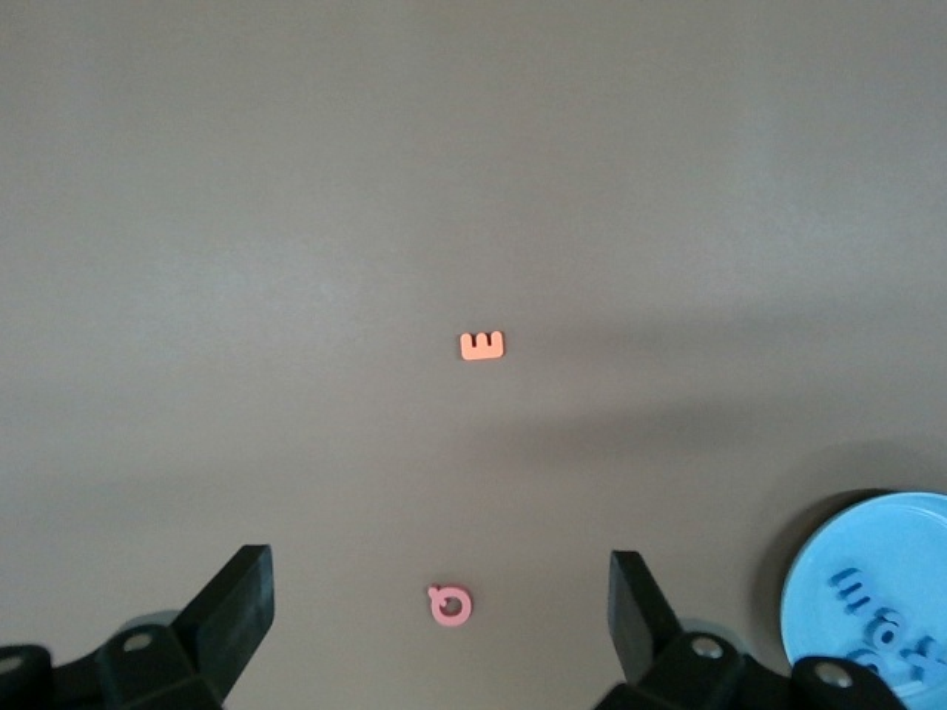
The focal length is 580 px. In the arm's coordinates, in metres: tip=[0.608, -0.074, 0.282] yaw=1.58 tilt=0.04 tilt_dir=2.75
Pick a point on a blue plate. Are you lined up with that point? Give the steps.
Blue plate: pixel (847, 564)
Going straight down, the gripper lands at: (460, 421)
Error right in the picture ≈ 0.312 m
Error up in the picture ≈ -0.126 m
Picture right, in the arm's axes = (cos(yaw), sin(yaw)) = (cos(1.58), sin(1.58)) = (-0.009, 1.000)
Picture up, in the arm's axes = (-sin(yaw), cos(yaw)) = (-1.000, -0.009)
Move = error right × picture right + error up × picture up = 0.312 × (-0.009, 1.000) + (-0.126) × (-1.000, -0.009) = (0.123, 0.313) m
New position = tip + move = (0.608, -0.074) + (0.123, 0.313) = (0.731, 0.239) m
Length of the move = √(0.123² + 0.313²) = 0.336 m
Lined up (within 0.02 m)? 0.336 ≥ 0.02, so no
